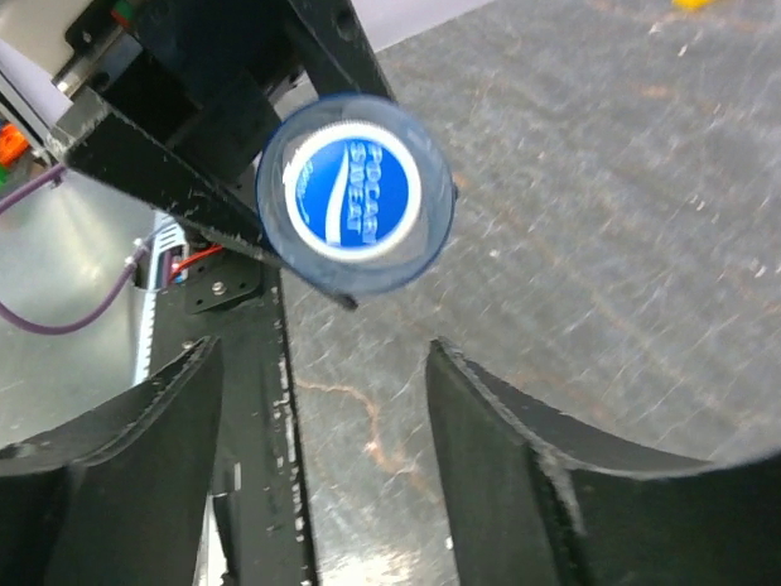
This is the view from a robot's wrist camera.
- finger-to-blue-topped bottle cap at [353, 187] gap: 5 centimeters
